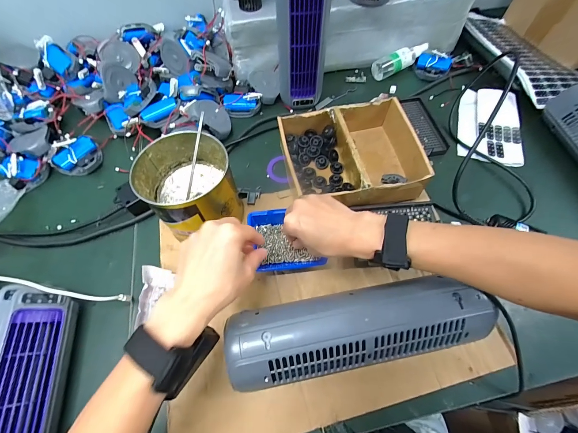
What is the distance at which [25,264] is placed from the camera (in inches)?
16.62

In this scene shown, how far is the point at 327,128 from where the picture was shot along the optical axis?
19.42 inches

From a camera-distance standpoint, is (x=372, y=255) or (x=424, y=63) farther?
(x=424, y=63)

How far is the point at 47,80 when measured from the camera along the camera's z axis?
539mm

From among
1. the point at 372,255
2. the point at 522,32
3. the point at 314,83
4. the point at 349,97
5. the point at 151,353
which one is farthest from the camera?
the point at 522,32

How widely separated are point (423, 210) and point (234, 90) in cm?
43.9

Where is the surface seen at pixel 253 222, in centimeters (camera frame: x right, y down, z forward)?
(-5.3, 0.9, 41.0)

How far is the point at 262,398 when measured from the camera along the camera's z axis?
0.333 meters

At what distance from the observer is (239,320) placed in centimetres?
31.2

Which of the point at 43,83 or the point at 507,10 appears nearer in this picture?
the point at 43,83

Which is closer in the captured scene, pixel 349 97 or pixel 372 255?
pixel 372 255

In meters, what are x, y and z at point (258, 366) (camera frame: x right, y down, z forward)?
(-0.031, 0.155, 0.289)

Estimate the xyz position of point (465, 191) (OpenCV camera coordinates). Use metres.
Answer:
(0.302, -0.044, 0.473)

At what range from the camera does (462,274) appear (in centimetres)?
26.1

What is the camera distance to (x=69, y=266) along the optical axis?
16.52 inches

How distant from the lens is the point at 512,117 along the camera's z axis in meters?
0.541

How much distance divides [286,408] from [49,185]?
537mm

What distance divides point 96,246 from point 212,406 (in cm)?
29.4

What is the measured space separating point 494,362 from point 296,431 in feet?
0.859

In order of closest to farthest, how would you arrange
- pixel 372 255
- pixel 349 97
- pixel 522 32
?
pixel 372 255 < pixel 349 97 < pixel 522 32

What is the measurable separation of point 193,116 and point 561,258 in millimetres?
515

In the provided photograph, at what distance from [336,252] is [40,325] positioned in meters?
0.366

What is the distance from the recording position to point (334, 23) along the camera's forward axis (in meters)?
0.547
